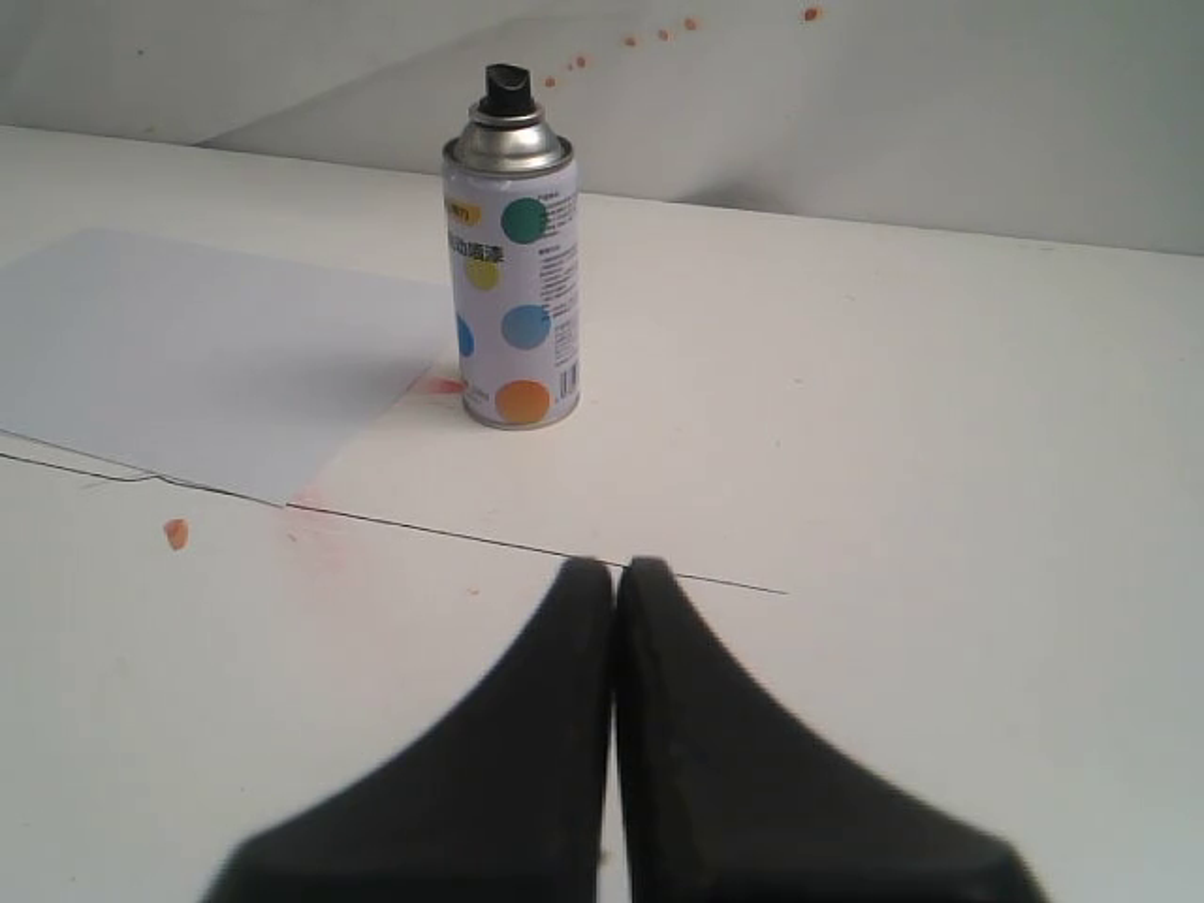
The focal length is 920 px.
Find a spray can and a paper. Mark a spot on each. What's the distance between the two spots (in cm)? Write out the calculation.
Spray can: at (508, 168), depth ~ 38.9 cm
Paper: at (202, 365), depth ~ 50.9 cm
Difference in the image plane ~ 19.5 cm
Depth difference = 50.9 - 38.9 = 12.0 cm
Distance = sqrt(difference in the image plane**2 + depth difference**2) = sqrt(19.5**2 + 12.0**2) = 22.9 cm
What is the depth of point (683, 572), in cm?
38.2
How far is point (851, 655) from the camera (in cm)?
34.7
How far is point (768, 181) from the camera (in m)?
0.697
